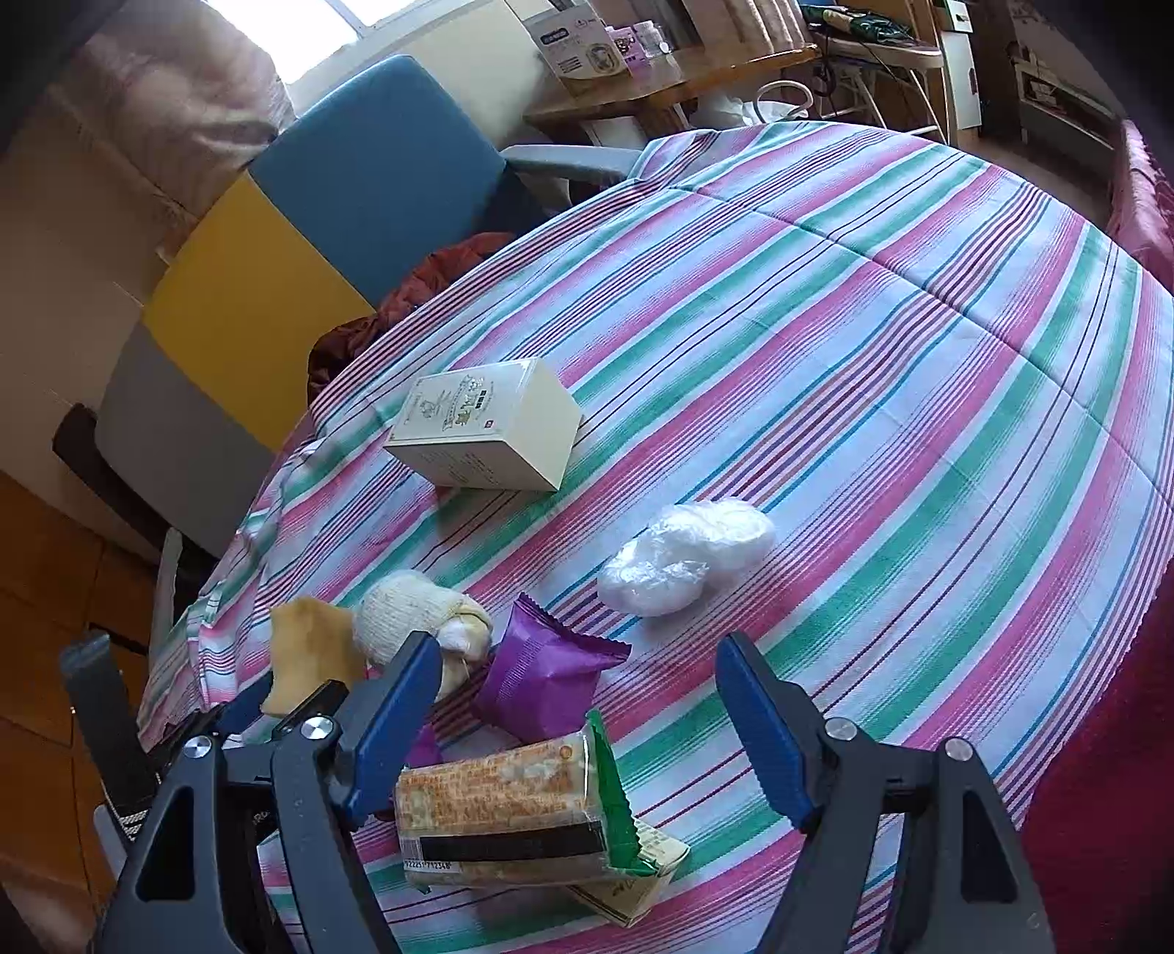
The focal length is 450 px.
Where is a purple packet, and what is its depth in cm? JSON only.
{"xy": [536, 693], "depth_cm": 16.1}
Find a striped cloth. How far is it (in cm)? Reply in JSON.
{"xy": [858, 332], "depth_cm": 19.1}
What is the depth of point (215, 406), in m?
0.693
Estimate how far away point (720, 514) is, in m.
0.158
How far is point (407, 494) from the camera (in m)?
0.293
